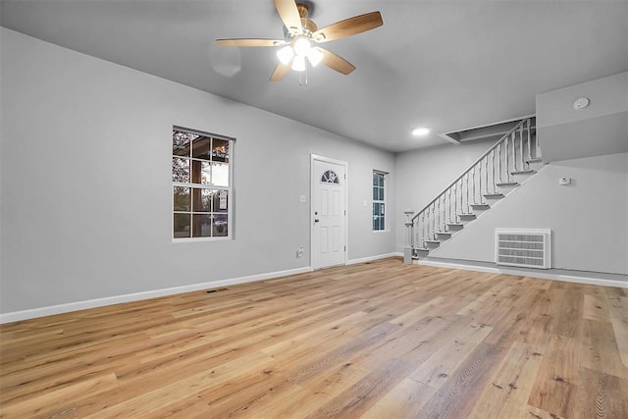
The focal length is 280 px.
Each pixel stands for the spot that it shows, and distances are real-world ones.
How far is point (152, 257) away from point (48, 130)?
1.66 metres

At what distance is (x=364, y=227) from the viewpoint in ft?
21.9

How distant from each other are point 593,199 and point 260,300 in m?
5.17

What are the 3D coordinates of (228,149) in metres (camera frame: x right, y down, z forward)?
(-1.31, -0.91, 4.32)

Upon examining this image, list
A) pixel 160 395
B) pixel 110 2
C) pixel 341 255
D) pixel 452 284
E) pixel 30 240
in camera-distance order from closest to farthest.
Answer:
pixel 160 395 → pixel 110 2 → pixel 30 240 → pixel 452 284 → pixel 341 255

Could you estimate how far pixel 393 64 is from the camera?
10.5ft

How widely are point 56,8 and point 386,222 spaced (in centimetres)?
682

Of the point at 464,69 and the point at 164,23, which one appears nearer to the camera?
the point at 164,23

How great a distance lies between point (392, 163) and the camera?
7.61 m

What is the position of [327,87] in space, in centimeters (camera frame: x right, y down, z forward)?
(18, -163, 379)

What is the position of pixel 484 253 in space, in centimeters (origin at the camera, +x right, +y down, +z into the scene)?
(321, 83, 533)

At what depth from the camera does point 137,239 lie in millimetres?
3354

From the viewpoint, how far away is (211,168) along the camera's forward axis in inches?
163

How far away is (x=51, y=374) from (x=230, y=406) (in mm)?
1275

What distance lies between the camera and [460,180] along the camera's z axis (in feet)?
21.1

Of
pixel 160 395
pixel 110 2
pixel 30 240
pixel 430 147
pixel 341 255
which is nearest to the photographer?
pixel 160 395

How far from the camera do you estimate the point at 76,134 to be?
3008mm

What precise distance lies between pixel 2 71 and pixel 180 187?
6.25ft

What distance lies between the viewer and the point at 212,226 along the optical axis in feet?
13.6

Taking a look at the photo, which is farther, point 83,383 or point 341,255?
point 341,255

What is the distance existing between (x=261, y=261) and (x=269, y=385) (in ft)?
9.67

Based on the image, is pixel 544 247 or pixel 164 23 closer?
pixel 164 23

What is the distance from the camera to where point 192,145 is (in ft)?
13.1
